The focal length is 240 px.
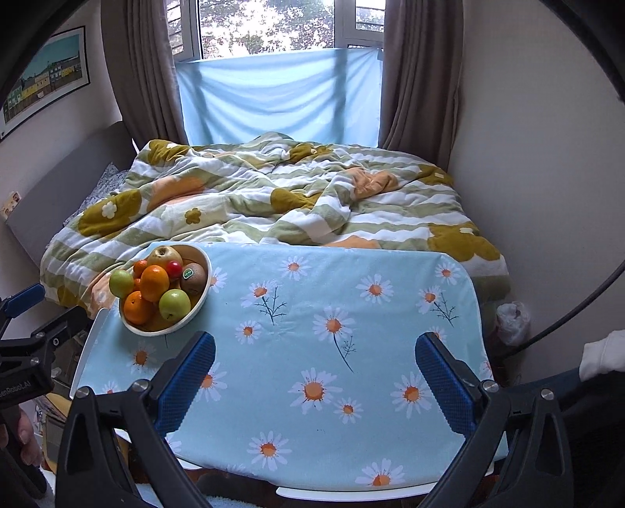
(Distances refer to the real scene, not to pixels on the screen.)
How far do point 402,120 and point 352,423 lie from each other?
142.0cm

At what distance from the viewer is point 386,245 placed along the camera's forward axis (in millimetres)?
661

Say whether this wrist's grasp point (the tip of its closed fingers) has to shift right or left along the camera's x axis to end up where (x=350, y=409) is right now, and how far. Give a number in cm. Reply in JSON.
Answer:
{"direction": "right", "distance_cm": 4.7}

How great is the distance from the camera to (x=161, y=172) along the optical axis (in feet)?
2.994

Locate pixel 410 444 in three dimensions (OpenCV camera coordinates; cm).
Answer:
(12.6, 22.8, 22.8)

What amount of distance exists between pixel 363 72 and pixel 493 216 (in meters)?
1.088

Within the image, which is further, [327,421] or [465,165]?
[465,165]

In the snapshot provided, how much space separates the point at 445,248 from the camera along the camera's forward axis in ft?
1.939

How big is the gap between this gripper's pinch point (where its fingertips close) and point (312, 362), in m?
0.208

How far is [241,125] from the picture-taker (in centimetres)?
134.3

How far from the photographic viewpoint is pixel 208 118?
4.236 feet

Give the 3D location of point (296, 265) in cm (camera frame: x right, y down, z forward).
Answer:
(-2.8, -0.3, 42.8)

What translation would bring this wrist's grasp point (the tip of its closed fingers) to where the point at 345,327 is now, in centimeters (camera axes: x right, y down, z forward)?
(4.7, 5.3, 22.1)

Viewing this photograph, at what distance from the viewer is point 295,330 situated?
1.141 ft

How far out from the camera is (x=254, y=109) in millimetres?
1263

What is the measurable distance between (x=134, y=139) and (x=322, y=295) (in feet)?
5.681

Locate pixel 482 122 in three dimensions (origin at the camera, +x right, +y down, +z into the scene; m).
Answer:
(0.788, -0.670, 0.750)

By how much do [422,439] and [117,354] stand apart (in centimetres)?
50.1

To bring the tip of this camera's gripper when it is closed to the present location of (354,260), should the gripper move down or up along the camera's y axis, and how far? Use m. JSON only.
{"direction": "up", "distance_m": 0.049}

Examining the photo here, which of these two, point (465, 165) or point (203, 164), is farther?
point (465, 165)

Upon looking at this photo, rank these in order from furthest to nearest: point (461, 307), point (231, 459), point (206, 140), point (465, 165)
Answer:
point (206, 140), point (465, 165), point (461, 307), point (231, 459)

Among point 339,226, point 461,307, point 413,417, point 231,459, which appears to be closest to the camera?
point 231,459

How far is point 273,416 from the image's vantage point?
0.264 metres

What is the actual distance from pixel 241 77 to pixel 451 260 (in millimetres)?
1521

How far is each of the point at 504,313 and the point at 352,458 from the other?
751mm

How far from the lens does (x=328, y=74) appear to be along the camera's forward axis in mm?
1087

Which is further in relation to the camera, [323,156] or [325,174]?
[323,156]
